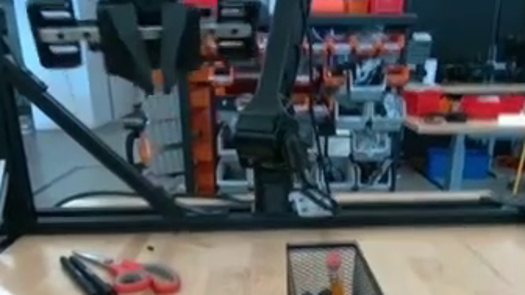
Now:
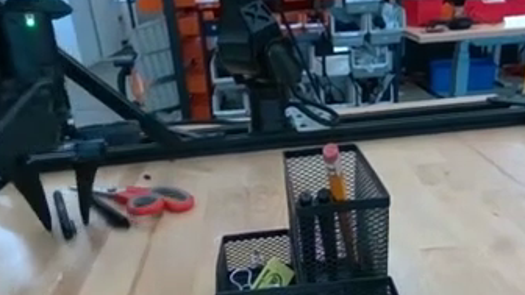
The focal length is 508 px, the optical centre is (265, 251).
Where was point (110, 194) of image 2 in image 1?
[106, 266]
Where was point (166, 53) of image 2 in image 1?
[176, 122]
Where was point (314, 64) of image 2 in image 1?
[316, 144]
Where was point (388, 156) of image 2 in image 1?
[384, 248]
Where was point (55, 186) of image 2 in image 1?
[60, 251]
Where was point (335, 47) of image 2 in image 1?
[337, 130]
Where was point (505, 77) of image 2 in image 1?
[498, 167]
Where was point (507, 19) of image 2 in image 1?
[500, 117]
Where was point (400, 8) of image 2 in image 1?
[401, 99]
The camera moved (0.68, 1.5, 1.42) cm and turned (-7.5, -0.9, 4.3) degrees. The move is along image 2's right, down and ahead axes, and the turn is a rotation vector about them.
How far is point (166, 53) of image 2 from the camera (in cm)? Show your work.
Match in image 1: (176, 122)
Lens distortion: small
With the camera's turn undone = (176, 122) rotated by (7.5, 0.9, -4.3) degrees = (168, 56)
Shift in y = 56 - 53 = 3 px, too small to triangulate
Depth by eye ≈ 232.4 cm
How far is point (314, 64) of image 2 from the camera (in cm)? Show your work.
Match in image 1: (316, 144)
Lens distortion: small
With the camera's turn undone = (316, 144) rotated by (7.5, 0.9, -4.3) degrees = (315, 68)
Shift in y = 68 - 64 = 4 px, too small to triangulate
Depth by eye ≈ 198.2 cm
